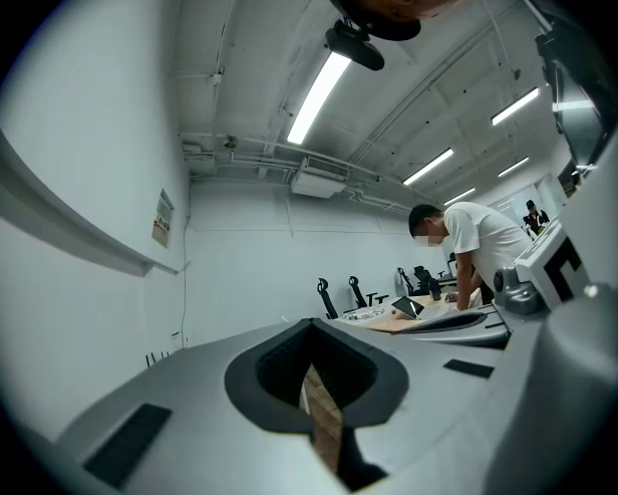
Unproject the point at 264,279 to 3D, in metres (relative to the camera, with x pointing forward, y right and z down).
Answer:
(2.165, -0.659, 0.476)

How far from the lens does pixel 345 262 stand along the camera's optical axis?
288.8 centimetres

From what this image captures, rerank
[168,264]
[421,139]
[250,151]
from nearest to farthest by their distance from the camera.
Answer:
[168,264], [250,151], [421,139]

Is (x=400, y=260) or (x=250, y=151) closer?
(x=250, y=151)

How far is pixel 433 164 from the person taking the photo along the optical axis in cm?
207.2

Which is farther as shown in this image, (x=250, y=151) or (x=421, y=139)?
(x=421, y=139)

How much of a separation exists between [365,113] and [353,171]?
1.283 meters

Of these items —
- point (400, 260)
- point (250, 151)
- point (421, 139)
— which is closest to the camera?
point (250, 151)

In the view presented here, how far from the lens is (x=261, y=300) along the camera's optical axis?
2.058 metres

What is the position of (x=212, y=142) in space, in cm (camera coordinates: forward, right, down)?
(152.4, -124.3, -136.3)

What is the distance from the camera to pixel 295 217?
8.855ft

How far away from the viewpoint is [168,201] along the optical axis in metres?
1.290

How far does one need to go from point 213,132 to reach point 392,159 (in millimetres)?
3451

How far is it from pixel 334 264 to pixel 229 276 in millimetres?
1783

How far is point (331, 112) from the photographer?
5.730 ft

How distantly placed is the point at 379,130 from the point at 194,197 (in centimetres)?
318.2

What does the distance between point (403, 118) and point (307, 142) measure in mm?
1787

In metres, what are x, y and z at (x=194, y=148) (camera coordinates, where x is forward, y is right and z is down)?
(1.459, -1.470, -1.280)

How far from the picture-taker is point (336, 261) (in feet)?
9.215

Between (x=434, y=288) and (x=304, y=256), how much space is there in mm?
1899

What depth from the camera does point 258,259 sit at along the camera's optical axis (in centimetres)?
221.7

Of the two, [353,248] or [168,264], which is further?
[353,248]

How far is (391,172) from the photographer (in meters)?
3.318
